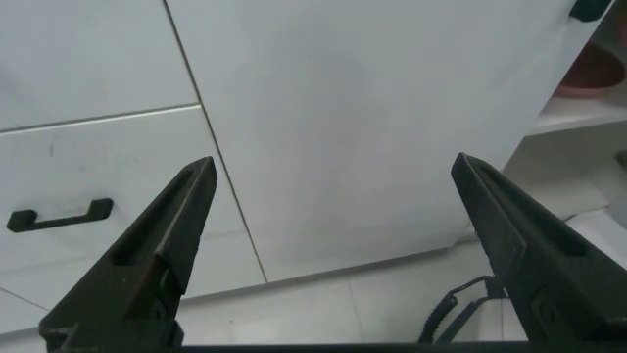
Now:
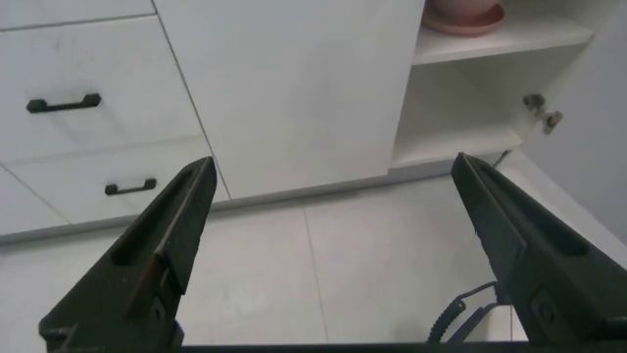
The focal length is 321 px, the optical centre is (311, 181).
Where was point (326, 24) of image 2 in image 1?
[434, 103]
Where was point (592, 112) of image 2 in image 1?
out of view
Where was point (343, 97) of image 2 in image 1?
[428, 179]
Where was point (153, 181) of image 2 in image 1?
hidden
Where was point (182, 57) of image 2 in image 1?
[231, 152]
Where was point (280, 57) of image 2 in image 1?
[364, 144]
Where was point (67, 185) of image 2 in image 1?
[65, 287]
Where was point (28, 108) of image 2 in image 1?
[10, 226]
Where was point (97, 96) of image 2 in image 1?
[108, 202]
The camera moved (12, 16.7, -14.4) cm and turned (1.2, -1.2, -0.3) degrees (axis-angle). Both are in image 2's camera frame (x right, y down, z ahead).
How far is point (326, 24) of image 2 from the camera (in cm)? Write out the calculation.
Match in image 1: (434, 103)
Lens distortion: small
Without the rotation = (434, 103) rotated by (-1.2, 1.2, 0.3) degrees = (442, 110)
Disparity in x = 442 - 326 = 116 px
Pixels from centre = 442 - 311 = 131 px
Depth = (focal length * move right - pixels from centre * move ahead) / disparity = (321 * 12 - 131 * (-14.4)) / 116 = (3852 - (-1886.4)) / 116 = 5738.4 / 116 = 49.5 cm
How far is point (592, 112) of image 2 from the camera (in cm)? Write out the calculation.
Match in image 1: out of view, so can't triangulate
Estimated depth ≈ 63.8 cm
